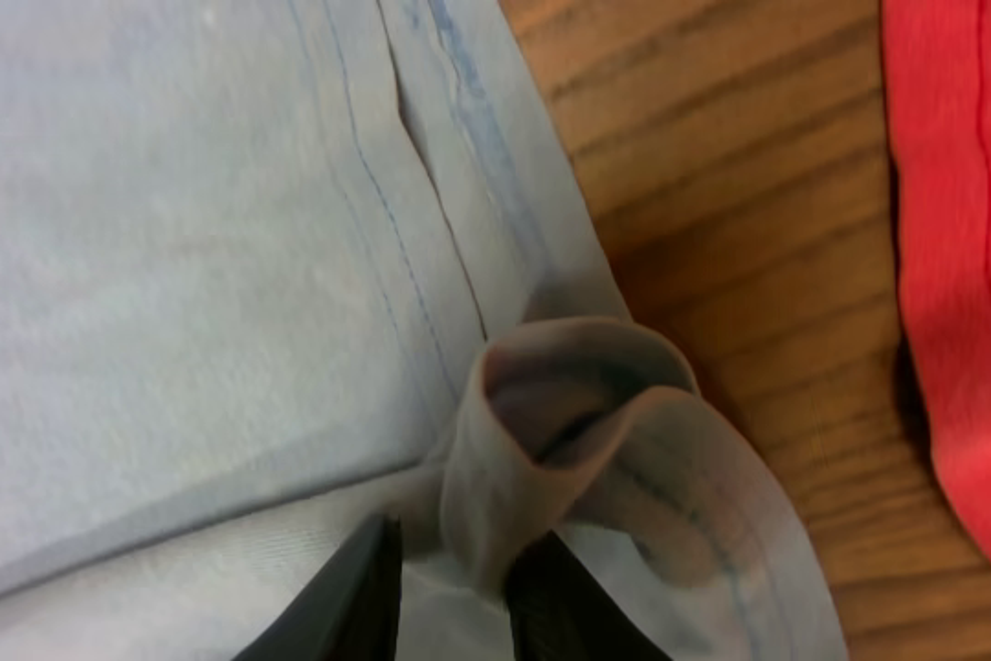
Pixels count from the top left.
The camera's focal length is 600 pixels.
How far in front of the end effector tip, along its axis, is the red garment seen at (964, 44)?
1.1 in
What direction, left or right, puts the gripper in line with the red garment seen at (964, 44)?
Right
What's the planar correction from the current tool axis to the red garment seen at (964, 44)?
Right by 3.0 in; up by 2.9 in
